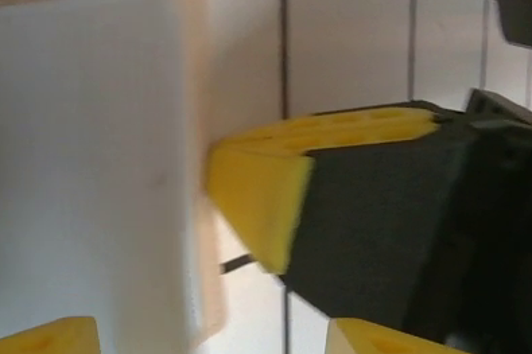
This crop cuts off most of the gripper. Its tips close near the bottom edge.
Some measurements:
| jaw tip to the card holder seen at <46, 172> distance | 5.1cm |
